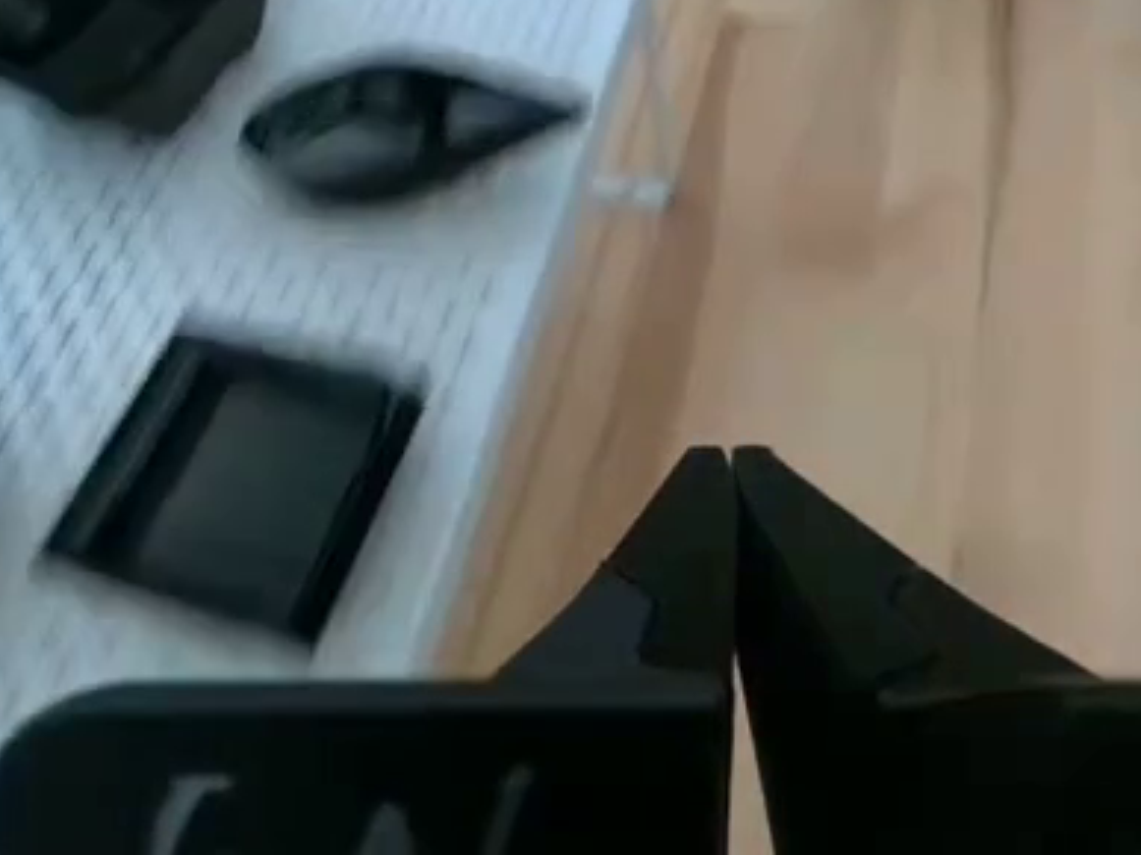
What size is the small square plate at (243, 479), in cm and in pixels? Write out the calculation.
True span ≈ 5.6 cm
Edges: (183, 598), (283, 356)
Span in pixels = √((283 - 183)² + (598 - 356)²) = 262 px
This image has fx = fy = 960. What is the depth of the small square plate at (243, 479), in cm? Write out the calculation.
Distance = focal length × true span / span in pixels = 960 × 5.6 / 262 = 20.5 cm
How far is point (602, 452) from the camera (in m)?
0.374
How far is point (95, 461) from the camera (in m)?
0.213
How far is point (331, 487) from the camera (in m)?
0.202
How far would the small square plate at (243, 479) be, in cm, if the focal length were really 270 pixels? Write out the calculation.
Distance = focal length × true span / span in pixels = 270 × 5.6 / 262 = 5.8 cm
